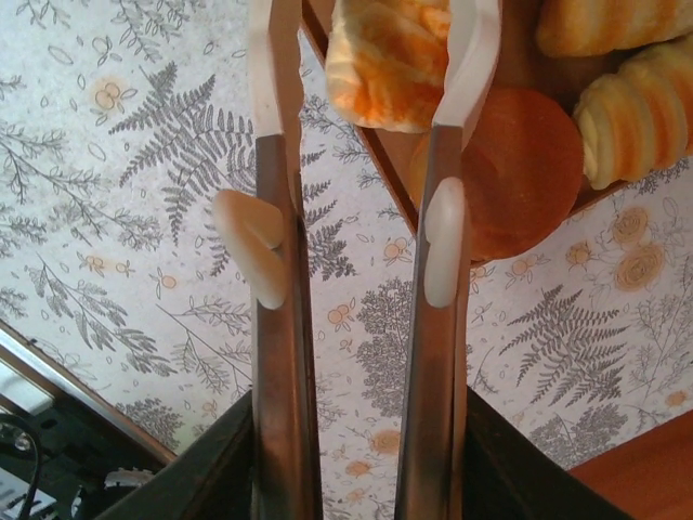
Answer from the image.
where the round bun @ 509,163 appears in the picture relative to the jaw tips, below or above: above
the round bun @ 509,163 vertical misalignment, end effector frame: 24 mm up
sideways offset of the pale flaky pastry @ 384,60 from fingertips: 12 mm to the right
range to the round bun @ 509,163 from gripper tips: 155 mm
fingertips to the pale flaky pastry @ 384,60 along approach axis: 115 mm
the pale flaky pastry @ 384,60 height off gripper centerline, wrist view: 69 mm up
